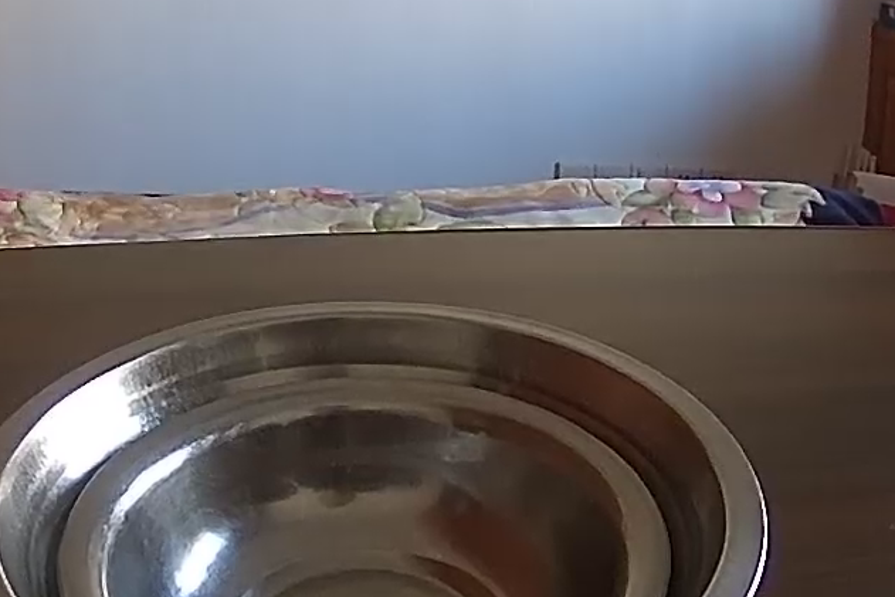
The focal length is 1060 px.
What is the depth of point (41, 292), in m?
0.52
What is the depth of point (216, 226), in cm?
141.9
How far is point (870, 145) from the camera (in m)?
2.14
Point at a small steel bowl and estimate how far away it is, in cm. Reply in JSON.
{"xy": [393, 548], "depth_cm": 26.9}
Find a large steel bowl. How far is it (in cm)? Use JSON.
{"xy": [39, 464], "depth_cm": 24.0}
